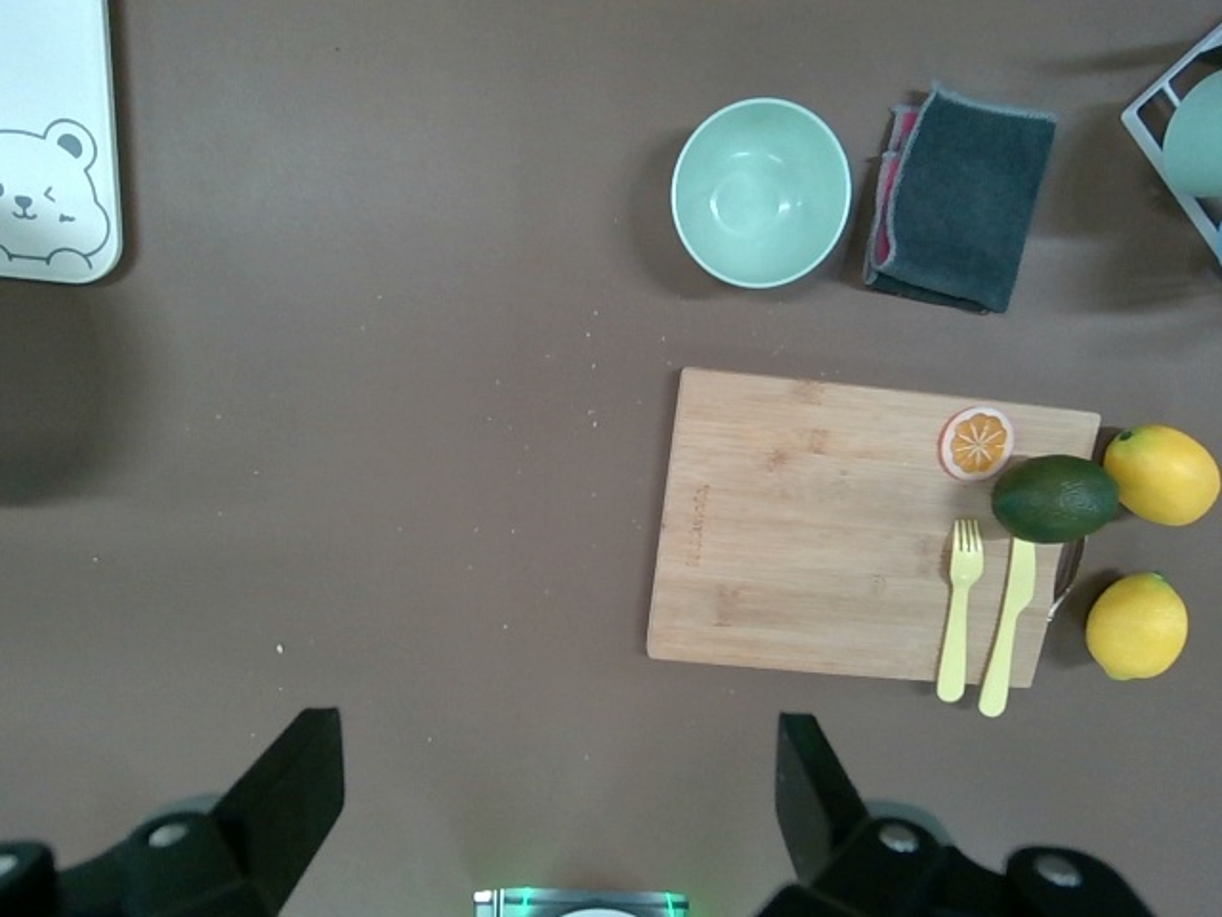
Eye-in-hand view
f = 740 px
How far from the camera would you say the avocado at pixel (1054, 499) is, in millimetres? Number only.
525

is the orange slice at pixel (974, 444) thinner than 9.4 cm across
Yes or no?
Yes.

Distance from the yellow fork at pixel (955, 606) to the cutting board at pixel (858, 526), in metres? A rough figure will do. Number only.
0.11

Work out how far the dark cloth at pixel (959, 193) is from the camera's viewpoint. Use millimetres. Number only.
524

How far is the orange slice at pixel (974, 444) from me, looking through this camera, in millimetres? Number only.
566

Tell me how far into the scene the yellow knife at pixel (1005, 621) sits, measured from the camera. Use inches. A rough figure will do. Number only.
24

